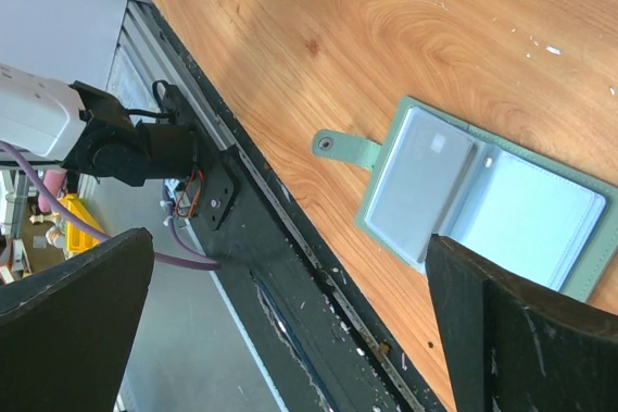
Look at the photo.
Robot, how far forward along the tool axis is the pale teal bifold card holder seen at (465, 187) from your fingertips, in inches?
Estimated 3.9 inches.
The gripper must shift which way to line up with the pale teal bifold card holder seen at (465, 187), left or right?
From what I can see, right.
